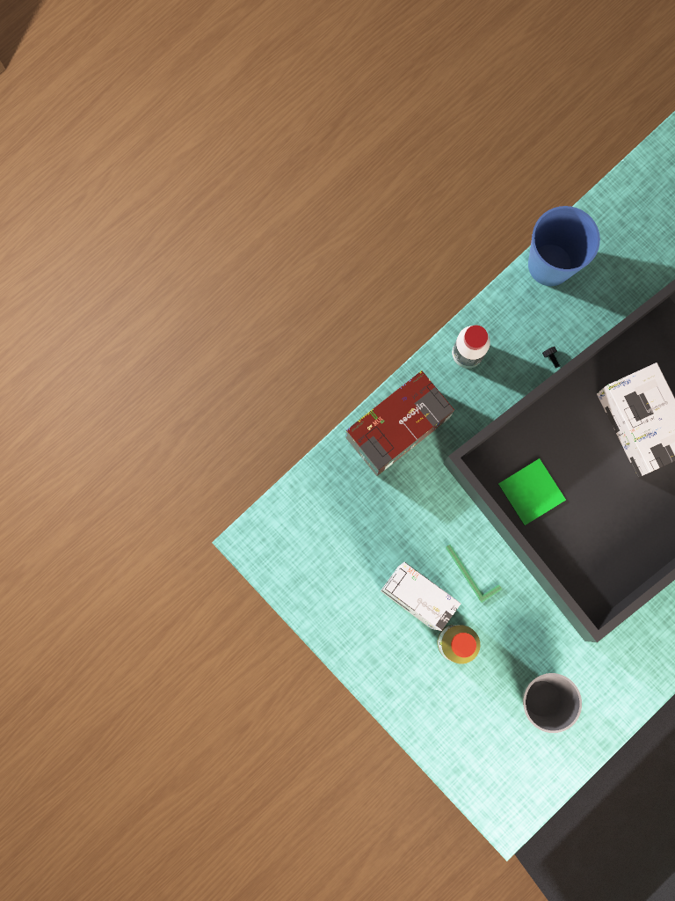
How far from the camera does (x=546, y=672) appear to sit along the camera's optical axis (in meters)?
1.533

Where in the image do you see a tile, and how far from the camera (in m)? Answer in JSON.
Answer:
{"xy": [532, 492], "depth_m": 1.559}

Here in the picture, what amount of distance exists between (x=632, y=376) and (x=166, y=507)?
1194mm

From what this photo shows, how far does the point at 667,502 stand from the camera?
156.0 centimetres

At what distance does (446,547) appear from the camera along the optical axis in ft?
5.085

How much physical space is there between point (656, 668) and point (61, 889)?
1386 mm

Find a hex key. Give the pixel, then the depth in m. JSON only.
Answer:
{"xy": [469, 578], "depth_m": 1.543}

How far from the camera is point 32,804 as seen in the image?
7.702ft

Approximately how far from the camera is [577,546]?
61.12 inches

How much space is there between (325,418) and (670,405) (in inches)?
41.19

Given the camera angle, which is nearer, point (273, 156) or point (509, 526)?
point (509, 526)

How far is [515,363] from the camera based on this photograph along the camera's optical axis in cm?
159.0

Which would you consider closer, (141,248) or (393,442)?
(393,442)

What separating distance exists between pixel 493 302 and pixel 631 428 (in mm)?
259

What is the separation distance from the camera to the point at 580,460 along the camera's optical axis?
1568mm

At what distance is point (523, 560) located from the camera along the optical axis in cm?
153.4

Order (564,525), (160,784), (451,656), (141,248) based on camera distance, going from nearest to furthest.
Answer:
1. (451,656)
2. (564,525)
3. (160,784)
4. (141,248)

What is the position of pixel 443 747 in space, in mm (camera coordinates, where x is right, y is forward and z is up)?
(138, 1520, -388)

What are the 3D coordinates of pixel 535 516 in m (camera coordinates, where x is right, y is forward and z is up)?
(0.265, 1.554, -0.087)
